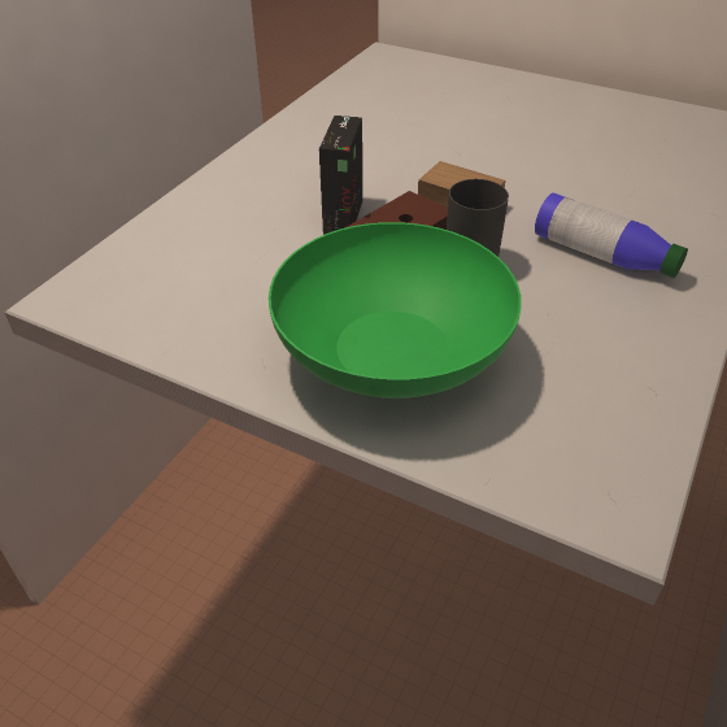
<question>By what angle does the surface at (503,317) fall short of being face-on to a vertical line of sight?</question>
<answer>56°</answer>
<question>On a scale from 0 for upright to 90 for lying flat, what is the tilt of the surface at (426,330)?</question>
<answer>90°</answer>
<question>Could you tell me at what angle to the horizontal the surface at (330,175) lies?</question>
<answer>90°</answer>
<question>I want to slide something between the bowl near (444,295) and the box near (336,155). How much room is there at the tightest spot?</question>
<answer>0.080 m</answer>
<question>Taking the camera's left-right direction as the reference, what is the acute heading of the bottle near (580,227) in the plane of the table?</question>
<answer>38°</answer>
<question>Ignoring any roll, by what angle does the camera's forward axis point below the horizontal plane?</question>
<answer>43°</answer>
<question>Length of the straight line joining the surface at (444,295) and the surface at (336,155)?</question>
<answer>0.176 m</answer>
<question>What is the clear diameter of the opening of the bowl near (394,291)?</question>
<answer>0.200 m</answer>
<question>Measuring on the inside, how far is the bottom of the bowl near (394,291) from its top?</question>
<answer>0.060 m</answer>
